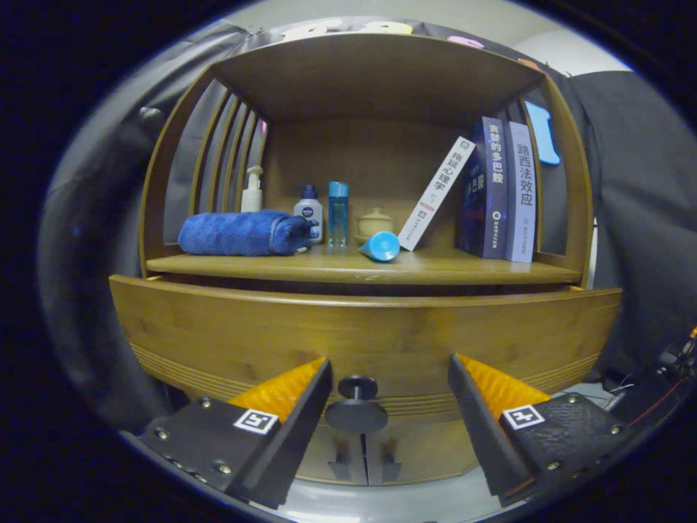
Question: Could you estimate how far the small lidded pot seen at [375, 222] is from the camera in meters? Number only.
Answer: 0.433

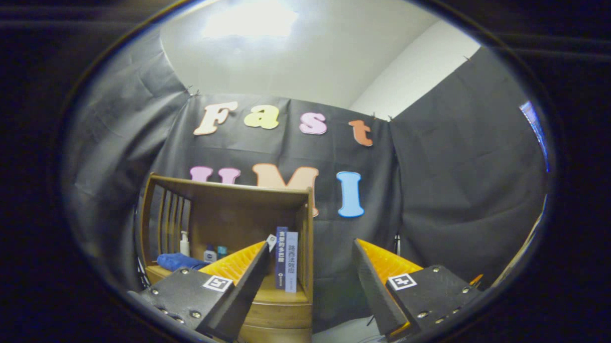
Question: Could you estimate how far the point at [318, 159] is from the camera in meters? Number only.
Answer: 0.985

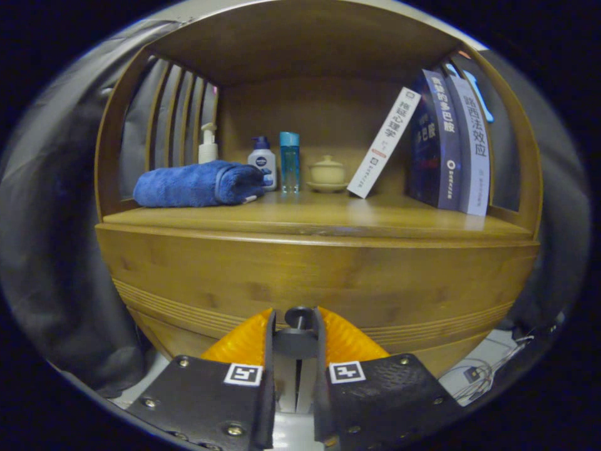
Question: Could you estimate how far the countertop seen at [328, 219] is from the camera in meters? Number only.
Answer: 0.157

